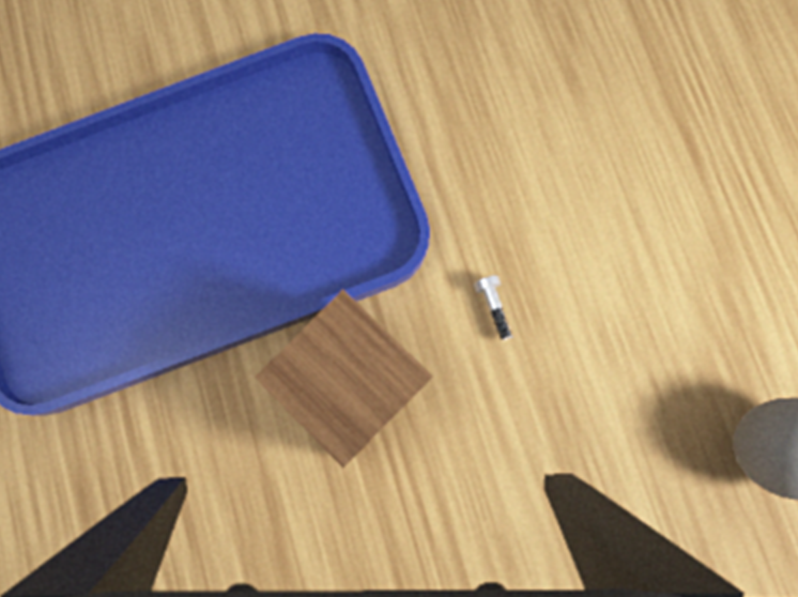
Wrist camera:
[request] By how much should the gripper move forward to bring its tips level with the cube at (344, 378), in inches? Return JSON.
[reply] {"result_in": 2.9}
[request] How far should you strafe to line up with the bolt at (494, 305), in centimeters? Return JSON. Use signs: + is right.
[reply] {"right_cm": 5.8}
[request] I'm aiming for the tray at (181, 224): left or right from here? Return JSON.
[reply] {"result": "left"}
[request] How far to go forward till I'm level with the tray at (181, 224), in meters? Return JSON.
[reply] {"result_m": 0.150}
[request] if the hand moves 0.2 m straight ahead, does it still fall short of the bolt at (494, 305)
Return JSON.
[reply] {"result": false}
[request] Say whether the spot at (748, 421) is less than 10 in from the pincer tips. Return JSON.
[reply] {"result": true}
